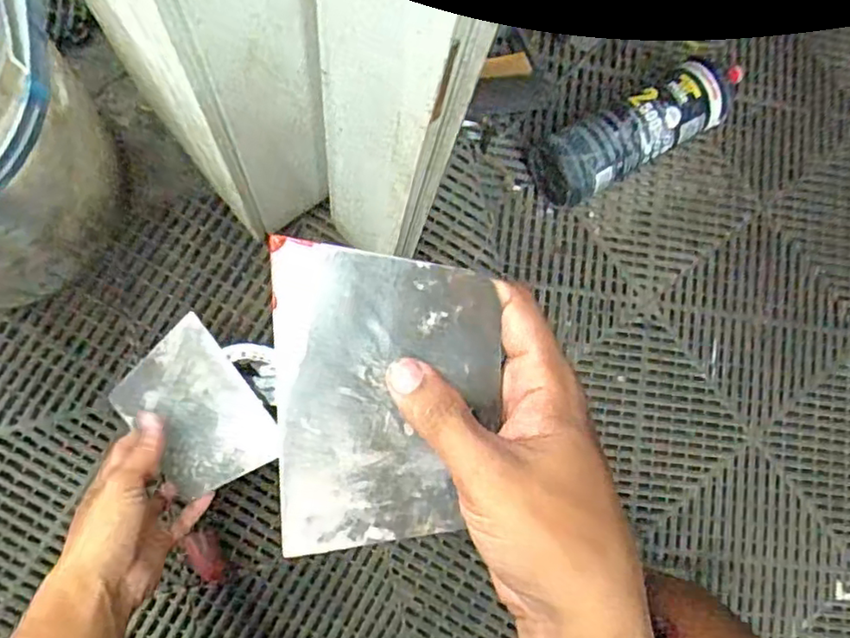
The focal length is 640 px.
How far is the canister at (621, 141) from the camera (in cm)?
72.9
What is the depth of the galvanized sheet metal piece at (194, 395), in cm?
54.8
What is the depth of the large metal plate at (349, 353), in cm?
28.4
